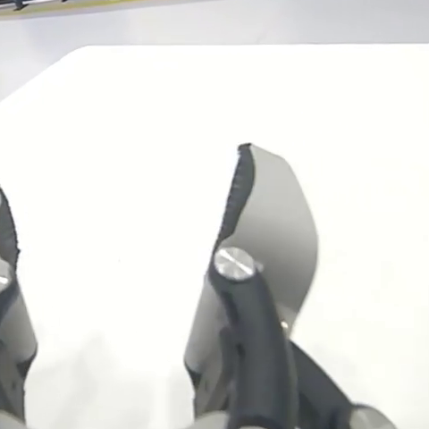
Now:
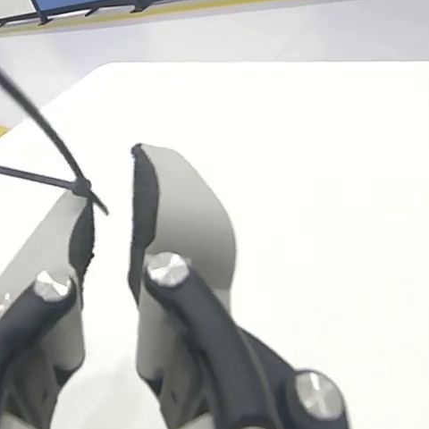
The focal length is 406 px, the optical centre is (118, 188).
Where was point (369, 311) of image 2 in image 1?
[336, 286]
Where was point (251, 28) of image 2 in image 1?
[227, 15]
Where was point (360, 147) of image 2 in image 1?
[330, 127]
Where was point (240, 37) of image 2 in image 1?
[217, 25]
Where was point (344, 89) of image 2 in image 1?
[315, 71]
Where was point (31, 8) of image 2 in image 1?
out of view
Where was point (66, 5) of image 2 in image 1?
out of view
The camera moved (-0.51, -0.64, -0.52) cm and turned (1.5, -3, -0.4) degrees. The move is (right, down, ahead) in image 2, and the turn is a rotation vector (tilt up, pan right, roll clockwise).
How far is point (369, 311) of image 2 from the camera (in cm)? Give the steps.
In image 1: (336, 286)
Lens distortion: small
With the camera's turn undone = (336, 286) rotated by (-1.5, 3, 0.4) degrees = (365, 302)
Parallax in y = 302 - 311 = -9 px, too small to triangulate
Estimated depth ~ 21.9 cm
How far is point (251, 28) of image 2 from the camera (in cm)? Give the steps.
In image 1: (227, 15)
Lens distortion: small
With the camera's turn undone = (227, 15) rotated by (-1.5, 3, 0.4) degrees = (250, 26)
Parallax in y = 26 - 28 = -2 px, too small to triangulate
Estimated depth ~ 195.0 cm
